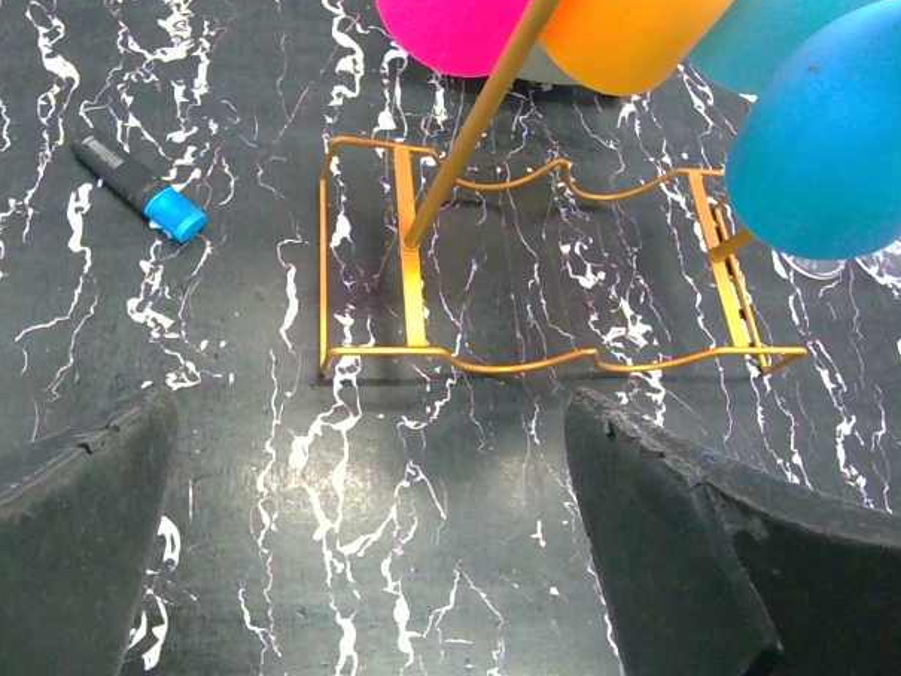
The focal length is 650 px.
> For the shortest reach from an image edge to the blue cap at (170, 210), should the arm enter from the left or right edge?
left
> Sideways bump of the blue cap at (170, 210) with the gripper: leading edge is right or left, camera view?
left
